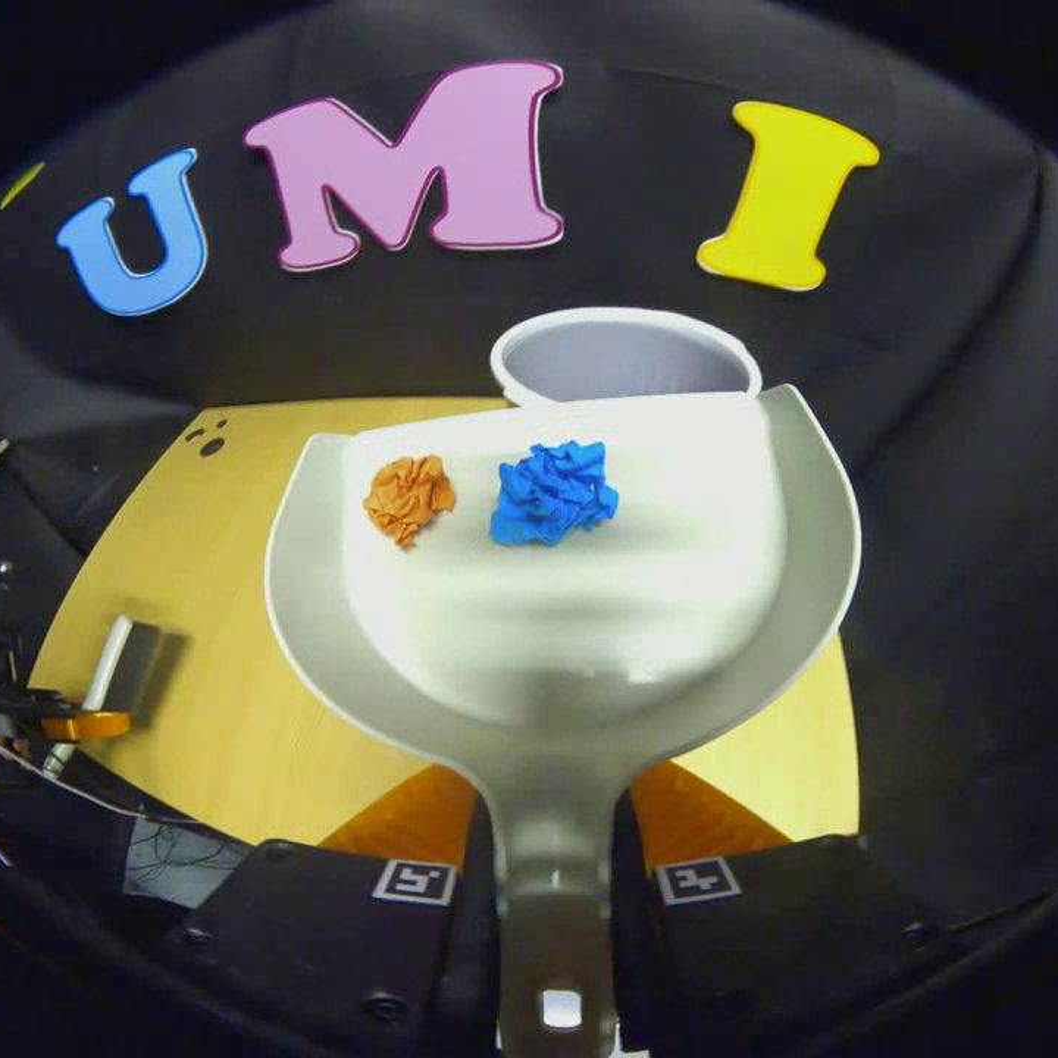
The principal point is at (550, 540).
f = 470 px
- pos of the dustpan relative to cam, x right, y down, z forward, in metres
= [0.005, 0.040, 0.152]
